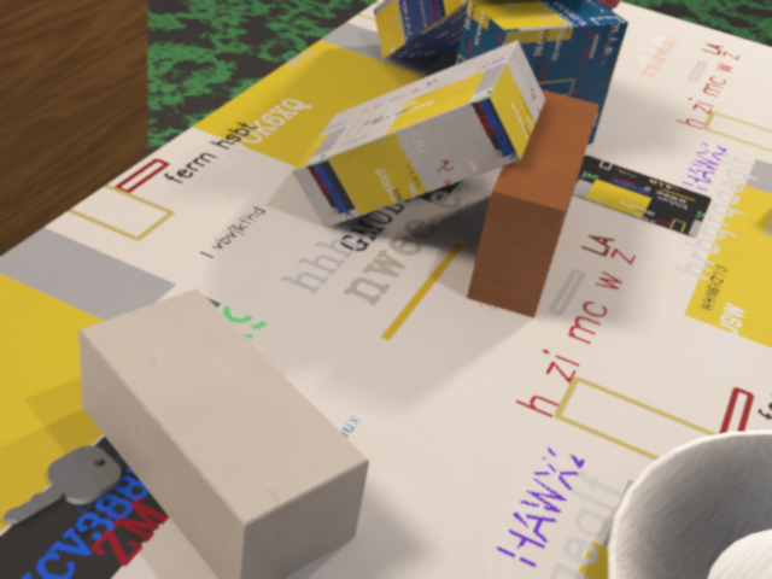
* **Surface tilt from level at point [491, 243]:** 90°
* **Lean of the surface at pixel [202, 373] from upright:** 90°
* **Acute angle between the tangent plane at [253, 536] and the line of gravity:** 0°
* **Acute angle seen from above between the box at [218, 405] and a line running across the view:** 50°
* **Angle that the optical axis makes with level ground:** 37°
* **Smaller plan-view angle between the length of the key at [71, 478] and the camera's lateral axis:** 48°
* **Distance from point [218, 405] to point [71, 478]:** 70 mm
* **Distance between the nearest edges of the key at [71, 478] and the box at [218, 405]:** 4 mm
